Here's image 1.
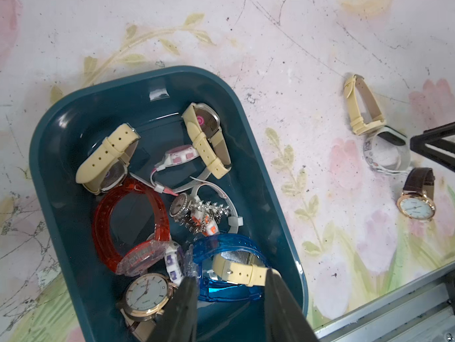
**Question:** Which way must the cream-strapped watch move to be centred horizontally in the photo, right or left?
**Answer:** left

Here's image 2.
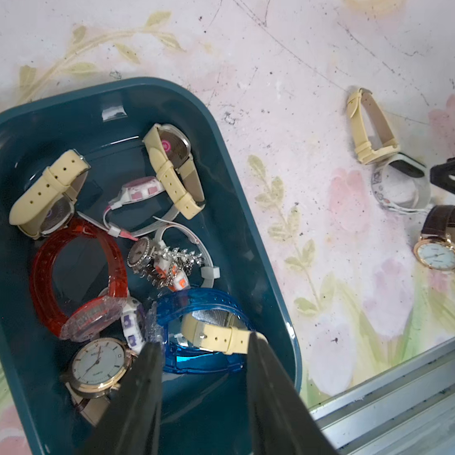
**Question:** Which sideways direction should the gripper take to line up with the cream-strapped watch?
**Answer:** right

